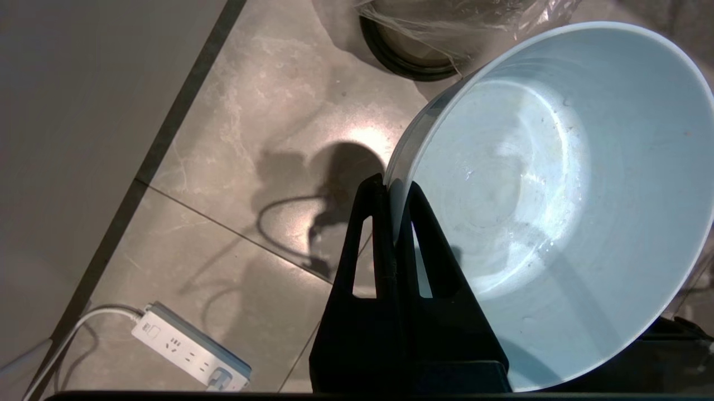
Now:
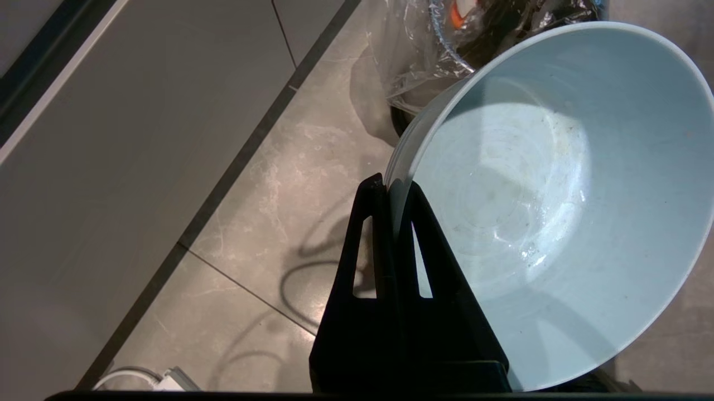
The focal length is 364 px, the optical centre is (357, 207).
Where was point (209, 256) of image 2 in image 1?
[172, 191]
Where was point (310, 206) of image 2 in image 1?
[276, 132]
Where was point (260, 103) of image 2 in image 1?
[205, 14]
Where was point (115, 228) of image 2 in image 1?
[53, 178]
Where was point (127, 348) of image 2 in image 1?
[102, 287]
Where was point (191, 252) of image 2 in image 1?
[151, 187]
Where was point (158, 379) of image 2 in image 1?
[140, 313]
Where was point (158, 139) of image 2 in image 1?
[82, 71]
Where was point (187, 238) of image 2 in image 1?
[144, 173]
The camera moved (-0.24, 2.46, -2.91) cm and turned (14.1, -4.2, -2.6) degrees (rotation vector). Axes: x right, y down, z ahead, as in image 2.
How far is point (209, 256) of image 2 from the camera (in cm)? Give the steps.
Match in image 1: (172, 191)
Lens distortion: small
Without the rotation = (172, 191) rotated by (-14.1, 4.2, 2.6) degrees = (201, 273)
Parallax in y = 273 − 256 = 17 px
Pixels from centre = 273 − 207 = 66 px
Depth = (focal length × move down − pixels from centre × move ahead) / parallax = (364 × 2.46 − 66 × (-2.91)) / 17 = (895.44 − (-192.06)) / 17 = 1087.5 / 17 = 64.0 cm
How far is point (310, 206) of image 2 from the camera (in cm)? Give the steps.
Match in image 1: (276, 132)
Lens distortion: small
Without the rotation = (276, 132) rotated by (-14.1, 4.2, 2.6) degrees = (306, 220)
Parallax in y = 220 − 206 = 14 px
Pixels from centre = 220 − 207 = 13 px
Depth = (focal length × move down − pixels from centre × move ahead) / parallax = (364 × 2.46 − 13 × (-2.91)) / 14 = (895.44 − (-37.83)) / 14 = 933.27 / 14 = 66.7 cm
